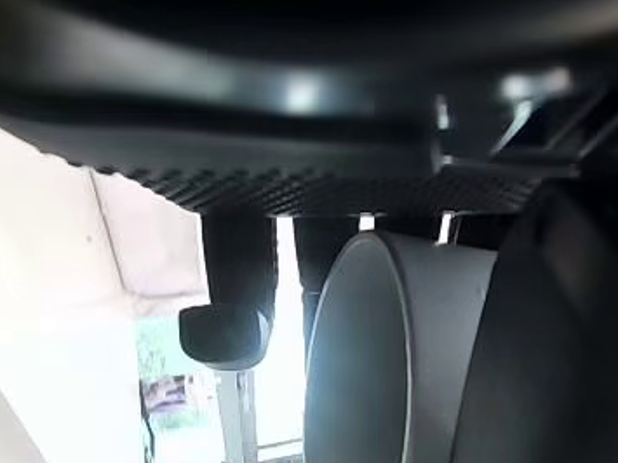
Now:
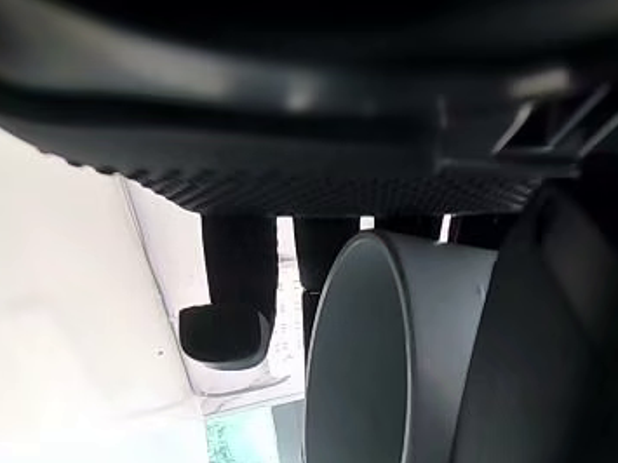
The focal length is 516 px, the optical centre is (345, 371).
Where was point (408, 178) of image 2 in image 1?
on the gripper
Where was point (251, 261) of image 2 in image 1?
on the gripper
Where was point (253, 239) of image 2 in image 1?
on the gripper
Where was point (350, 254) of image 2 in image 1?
on the gripper
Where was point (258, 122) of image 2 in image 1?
on the gripper
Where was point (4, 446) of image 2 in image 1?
out of view
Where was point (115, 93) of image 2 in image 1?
on the gripper
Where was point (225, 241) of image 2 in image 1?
on the gripper
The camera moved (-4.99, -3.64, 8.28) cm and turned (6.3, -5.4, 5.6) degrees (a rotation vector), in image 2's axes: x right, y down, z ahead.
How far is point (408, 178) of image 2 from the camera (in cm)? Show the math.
Match in image 1: it moves with the camera, so can't triangulate
Depth by eye ≈ 6.2 cm
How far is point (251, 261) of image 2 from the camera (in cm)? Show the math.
Match in image 1: it moves with the camera, so can't triangulate
Depth by eye ≈ 12.9 cm
